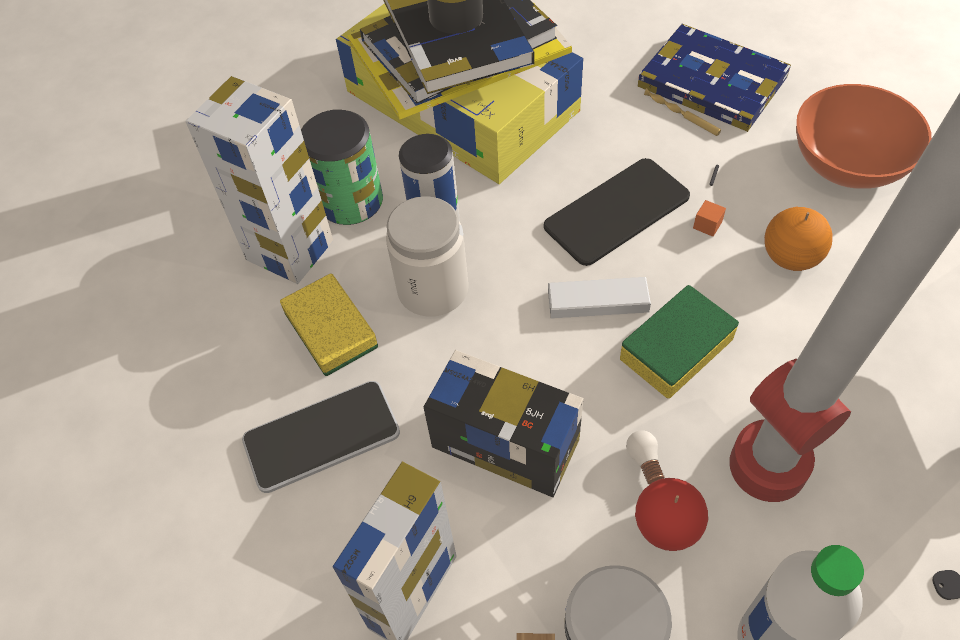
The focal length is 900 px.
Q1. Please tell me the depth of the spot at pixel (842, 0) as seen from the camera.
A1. About 1.174 metres.

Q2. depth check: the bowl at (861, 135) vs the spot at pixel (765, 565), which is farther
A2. The bowl at (861, 135).

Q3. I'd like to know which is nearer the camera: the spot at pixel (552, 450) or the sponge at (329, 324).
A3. The spot at pixel (552, 450).

